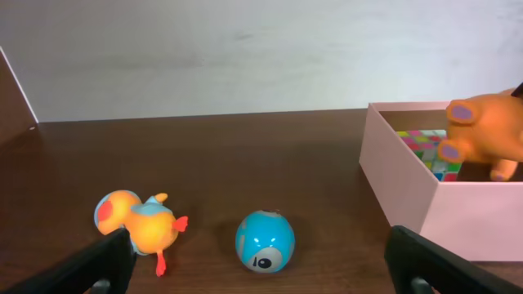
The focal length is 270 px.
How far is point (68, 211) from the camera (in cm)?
36.2
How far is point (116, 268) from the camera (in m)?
0.084
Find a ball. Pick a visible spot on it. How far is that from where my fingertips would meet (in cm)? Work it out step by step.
Where the fingertips would meet: pixel (259, 241), depth ≈ 9.5 cm
Ball: pixel (265, 240), depth ≈ 24.1 cm
Ahead = object depth - fingertip depth = 24.1 - 9.5 = 14.6 cm
Right of the fingertips ≈ 0.4 cm
Down from the fingertips ≈ 5.1 cm
Distance = sqrt(ahead^2 + right^2 + down^2) = sqrt(14.6^2 + 0.4^2 + 5.1^2) = 15.5 cm
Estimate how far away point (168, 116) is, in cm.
62.7
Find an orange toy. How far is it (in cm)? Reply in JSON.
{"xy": [148, 220], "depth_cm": 27.3}
